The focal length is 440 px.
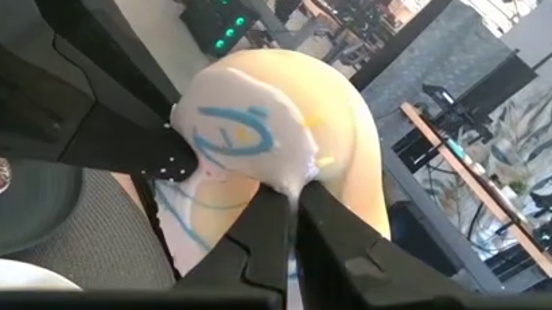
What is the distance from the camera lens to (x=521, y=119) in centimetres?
358.3

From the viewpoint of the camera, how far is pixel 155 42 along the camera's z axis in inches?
120.02

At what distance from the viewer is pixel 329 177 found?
111 millimetres

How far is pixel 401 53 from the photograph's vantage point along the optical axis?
3.766 meters

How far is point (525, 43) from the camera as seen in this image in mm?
3582

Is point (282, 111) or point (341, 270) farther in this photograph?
point (282, 111)

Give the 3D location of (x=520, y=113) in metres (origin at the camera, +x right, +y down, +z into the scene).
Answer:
(1.920, -0.329, 3.585)

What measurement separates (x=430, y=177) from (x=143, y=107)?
3.647 meters

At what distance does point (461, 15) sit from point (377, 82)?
2.786ft

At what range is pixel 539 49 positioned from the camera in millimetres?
3562

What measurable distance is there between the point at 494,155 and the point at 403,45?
1.155 meters

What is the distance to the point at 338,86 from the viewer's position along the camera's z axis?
0.116 m

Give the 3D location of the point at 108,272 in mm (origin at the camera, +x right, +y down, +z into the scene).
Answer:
(-145, 101, 371)

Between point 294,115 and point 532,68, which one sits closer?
point 294,115

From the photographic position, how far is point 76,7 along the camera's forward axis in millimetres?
125

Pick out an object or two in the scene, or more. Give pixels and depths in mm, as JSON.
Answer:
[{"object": "black disc", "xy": [23, 220], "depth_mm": 330}]

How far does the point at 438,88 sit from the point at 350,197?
12.660 ft

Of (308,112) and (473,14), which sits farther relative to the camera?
(473,14)
